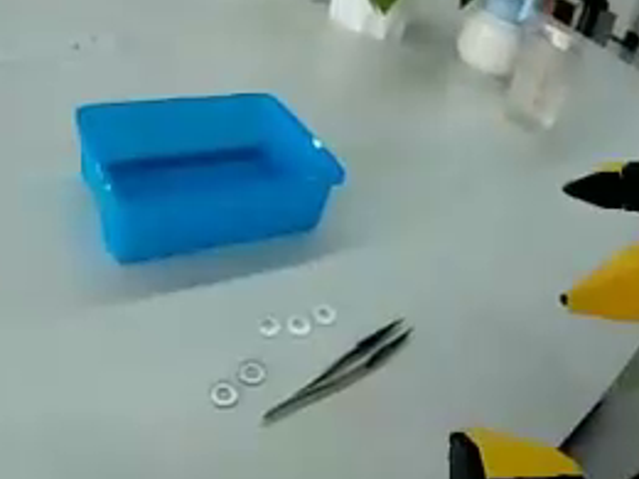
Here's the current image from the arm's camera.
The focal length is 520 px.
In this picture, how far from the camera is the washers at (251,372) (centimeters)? It's 29.3cm away.
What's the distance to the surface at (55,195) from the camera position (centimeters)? 34.6cm.
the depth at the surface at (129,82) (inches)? I'd say 19.5in.
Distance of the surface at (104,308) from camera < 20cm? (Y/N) N
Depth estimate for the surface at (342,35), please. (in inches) Around 29.8in.
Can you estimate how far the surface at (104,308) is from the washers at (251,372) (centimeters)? Looks like 9.7cm.
